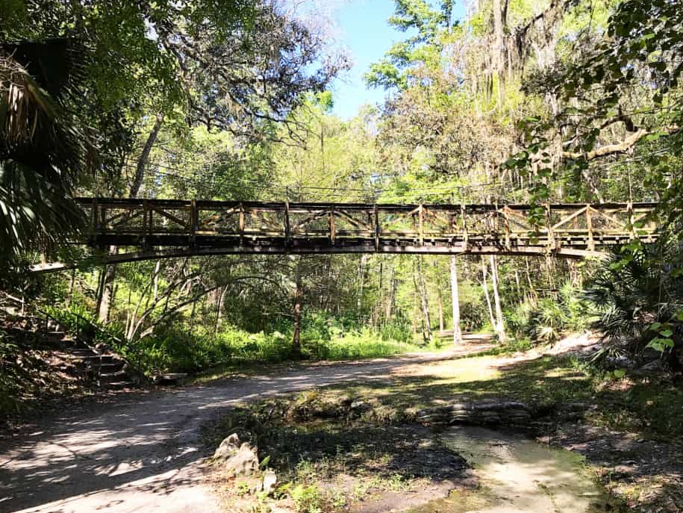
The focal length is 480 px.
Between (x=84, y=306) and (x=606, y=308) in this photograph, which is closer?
(x=606, y=308)

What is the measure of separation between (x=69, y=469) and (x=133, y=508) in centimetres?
156

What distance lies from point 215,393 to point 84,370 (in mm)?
2803

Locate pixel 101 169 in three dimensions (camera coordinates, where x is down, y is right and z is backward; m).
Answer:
(-1.00, -2.75, -5.49)

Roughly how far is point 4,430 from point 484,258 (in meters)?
18.9

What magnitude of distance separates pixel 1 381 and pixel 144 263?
8.79 meters

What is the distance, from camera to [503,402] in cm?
836

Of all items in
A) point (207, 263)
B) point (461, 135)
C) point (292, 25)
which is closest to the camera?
point (292, 25)

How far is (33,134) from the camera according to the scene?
440 centimetres

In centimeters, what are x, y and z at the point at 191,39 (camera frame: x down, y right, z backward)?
(-457, -316, -1009)

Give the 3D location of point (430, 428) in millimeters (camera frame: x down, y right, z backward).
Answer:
(2735, 1416, -7807)

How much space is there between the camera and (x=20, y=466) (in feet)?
17.3

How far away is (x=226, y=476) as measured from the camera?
493cm

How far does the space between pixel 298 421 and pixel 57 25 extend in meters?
7.06

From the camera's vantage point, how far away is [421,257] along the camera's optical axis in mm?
25804

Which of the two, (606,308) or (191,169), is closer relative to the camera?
(606,308)

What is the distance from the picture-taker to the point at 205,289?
634 inches

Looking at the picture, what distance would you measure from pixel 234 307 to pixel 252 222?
315 inches

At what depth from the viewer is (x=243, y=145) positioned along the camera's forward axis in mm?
14975

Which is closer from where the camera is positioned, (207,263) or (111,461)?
(111,461)

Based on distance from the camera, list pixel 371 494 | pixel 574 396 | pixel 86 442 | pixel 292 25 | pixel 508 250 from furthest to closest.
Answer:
pixel 508 250, pixel 292 25, pixel 574 396, pixel 86 442, pixel 371 494

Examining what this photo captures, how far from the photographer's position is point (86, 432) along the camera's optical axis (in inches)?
267

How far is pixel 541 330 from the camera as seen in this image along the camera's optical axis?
15.4 meters
